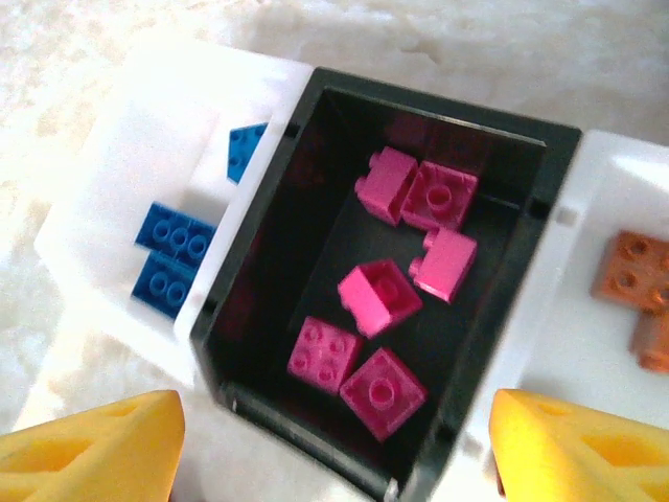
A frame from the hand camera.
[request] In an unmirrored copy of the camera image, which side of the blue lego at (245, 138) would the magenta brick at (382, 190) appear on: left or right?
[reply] Right.
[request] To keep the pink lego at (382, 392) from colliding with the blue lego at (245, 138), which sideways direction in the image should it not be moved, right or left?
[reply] Left.
